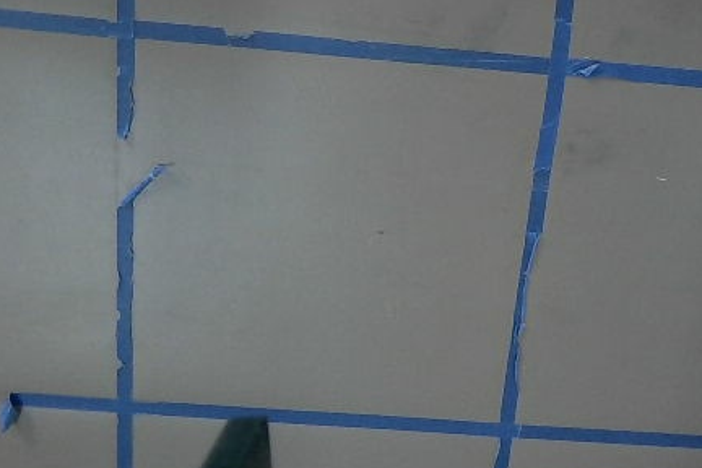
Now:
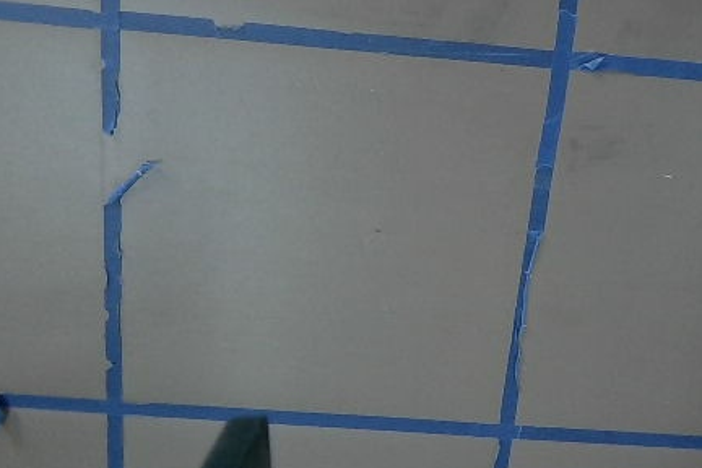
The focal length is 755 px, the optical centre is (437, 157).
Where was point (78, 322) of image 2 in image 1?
[91, 322]
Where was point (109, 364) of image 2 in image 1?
[120, 364]
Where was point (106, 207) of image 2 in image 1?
[119, 209]
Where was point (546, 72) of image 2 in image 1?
[544, 78]
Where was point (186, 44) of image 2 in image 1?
[197, 52]
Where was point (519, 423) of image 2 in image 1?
[519, 422]
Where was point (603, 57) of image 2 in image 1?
[598, 64]
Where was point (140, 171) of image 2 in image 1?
[152, 174]
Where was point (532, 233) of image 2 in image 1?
[530, 234]
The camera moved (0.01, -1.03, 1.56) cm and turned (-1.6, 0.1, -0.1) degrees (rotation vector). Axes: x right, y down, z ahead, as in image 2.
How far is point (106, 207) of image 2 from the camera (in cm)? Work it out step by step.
In image 1: (119, 209)
Lens distortion: small
Without the rotation = (119, 209) rotated by (1.6, -0.1, 0.1) degrees = (118, 187)
Parallax in y = 187 − 207 = -20 px
Pixels from centre = 187 − 157 = 30 px
Depth = (focal length × move down − pixels from centre × move ahead) ÷ parallax = (755 × (-1.03) − 30 × 1.56) ÷ (-20) = (-777.65 − 46.8) ÷ (-20) = -824.45 ÷ (-20) = 41.2 cm
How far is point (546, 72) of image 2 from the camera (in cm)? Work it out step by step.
In image 1: (544, 78)
Lens distortion: small
Without the rotation = (544, 78) rotated by (1.6, -0.1, 0.1) degrees = (543, 57)
Parallax in y = 57 − 72 = -15 px
Pixels from centre = 57 − 157 = -100 px
Depth = (focal length × move down − pixels from centre × move ahead) ÷ parallax = (755 × (-1.03) − (-100) × 1.56) ÷ (-15) = (-777.65 − (-156)) ÷ (-15) = -621.65 ÷ (-15) = 41.4 cm
